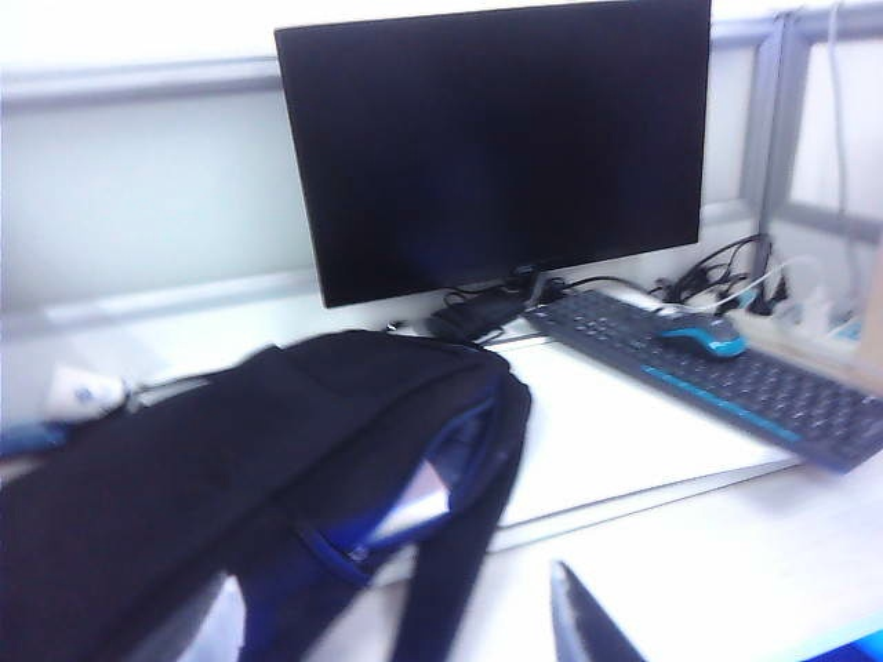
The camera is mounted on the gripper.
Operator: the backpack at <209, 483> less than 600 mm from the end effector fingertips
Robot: Yep
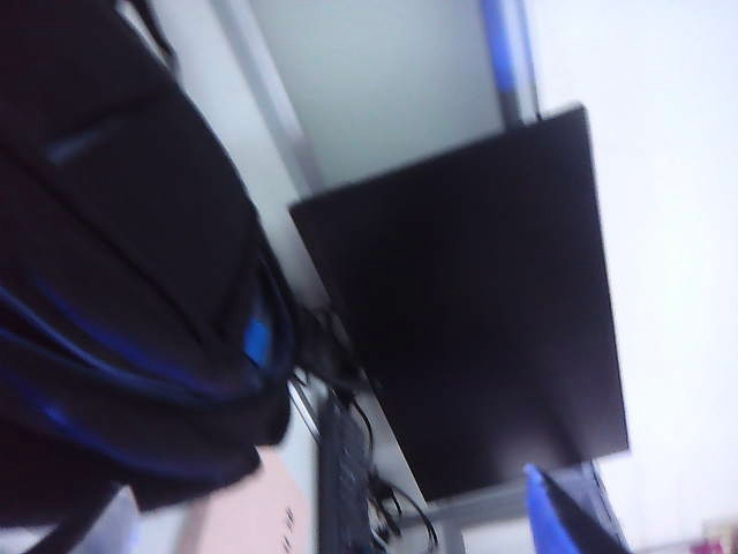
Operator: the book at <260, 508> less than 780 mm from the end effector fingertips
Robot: Yep
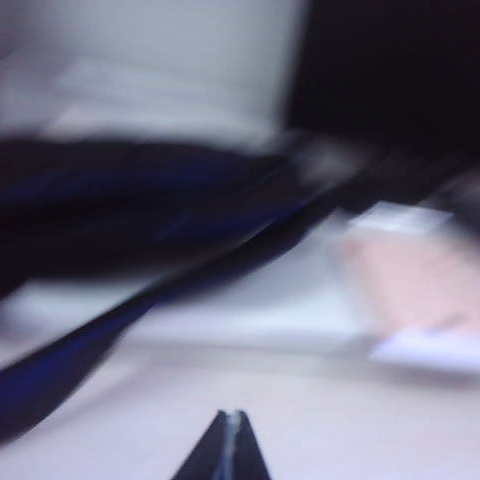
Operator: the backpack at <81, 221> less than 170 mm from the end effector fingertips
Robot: Nope
